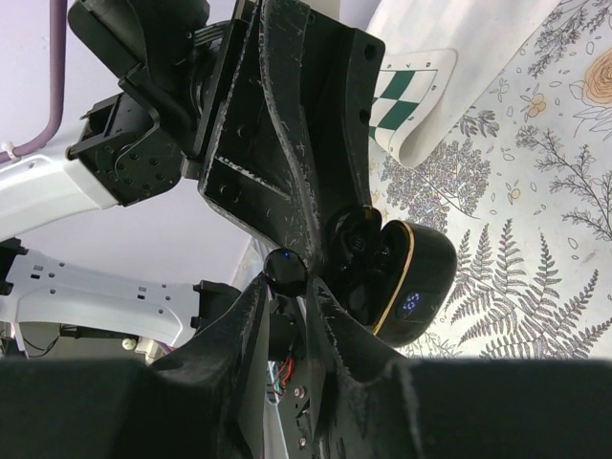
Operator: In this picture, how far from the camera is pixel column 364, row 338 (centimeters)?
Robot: 8.8 centimeters
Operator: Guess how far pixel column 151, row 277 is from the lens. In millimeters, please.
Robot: 823 millimeters
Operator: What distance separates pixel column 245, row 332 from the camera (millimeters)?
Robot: 91 millimeters
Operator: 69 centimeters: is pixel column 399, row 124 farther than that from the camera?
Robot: No
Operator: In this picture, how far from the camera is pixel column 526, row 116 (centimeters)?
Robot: 31.7 centimeters
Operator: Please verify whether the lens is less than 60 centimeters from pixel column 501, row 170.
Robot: Yes
